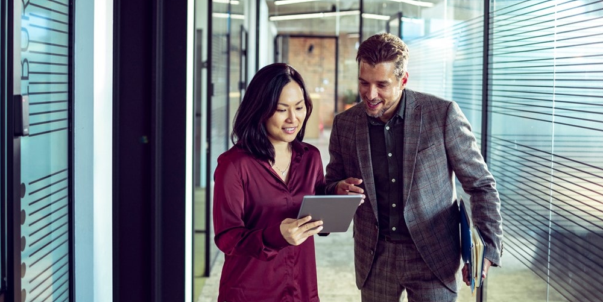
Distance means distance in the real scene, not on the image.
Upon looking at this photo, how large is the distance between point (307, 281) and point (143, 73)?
1624 millimetres

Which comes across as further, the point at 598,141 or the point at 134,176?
the point at 134,176

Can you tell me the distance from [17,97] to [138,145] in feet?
4.75

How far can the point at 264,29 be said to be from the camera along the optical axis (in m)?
9.53

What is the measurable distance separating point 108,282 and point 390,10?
12.7 feet

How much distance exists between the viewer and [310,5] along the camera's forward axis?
8.73 metres

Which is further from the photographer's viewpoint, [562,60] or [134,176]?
[134,176]

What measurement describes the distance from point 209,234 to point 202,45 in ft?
4.75

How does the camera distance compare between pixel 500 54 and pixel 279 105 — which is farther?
pixel 500 54

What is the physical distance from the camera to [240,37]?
6810mm

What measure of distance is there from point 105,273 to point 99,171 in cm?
47

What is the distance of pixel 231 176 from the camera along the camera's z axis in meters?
1.86

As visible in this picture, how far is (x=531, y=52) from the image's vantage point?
8.28 feet

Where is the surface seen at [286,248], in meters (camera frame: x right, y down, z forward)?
(-0.05, 0.29, 1.93)

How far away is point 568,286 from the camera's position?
2.15 metres

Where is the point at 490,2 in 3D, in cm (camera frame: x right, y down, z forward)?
(86, -68, 299)

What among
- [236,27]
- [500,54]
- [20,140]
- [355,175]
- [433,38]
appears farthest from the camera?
[236,27]

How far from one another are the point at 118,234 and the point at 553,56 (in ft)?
7.00

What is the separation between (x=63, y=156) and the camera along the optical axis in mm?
2401

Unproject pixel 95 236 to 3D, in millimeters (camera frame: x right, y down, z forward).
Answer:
(-841, 349, 2602)

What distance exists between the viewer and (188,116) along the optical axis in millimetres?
3381

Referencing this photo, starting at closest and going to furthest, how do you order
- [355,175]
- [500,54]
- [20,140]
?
1. [20,140]
2. [355,175]
3. [500,54]

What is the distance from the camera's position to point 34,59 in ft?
6.83
